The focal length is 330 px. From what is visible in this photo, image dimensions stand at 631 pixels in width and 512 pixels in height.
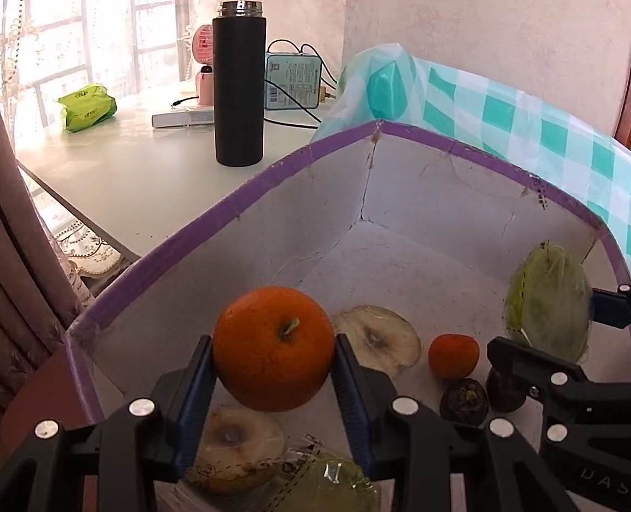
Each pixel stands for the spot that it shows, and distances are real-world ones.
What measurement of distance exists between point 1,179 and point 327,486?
1.878 ft

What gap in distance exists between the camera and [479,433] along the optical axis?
0.069 meters

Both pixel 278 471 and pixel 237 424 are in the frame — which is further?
pixel 237 424

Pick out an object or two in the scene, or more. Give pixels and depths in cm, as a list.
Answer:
- green packet [86, 107]: 53.3 cm
- green fruit [548, 307]: 12.8 cm
- black flask [239, 82]: 35.2 cm
- purple-rimmed white box [223, 211]: 17.1 cm

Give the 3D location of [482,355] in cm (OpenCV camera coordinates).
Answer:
(14.2, 8.2, 24.6)

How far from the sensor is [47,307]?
0.482m

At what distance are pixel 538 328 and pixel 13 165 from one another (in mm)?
633

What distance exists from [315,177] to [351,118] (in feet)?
0.277

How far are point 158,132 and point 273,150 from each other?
0.228m

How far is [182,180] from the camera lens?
382 mm

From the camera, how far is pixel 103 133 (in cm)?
52.1

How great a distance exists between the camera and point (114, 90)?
0.848 meters

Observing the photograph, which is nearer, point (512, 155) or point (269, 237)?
point (269, 237)

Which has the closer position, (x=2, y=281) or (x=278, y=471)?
(x=278, y=471)

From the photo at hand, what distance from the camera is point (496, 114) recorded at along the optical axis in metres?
0.478

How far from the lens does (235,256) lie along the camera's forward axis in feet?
0.641

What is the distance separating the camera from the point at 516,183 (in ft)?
0.869

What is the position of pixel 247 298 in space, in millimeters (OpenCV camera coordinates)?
(-23, 14, 108)
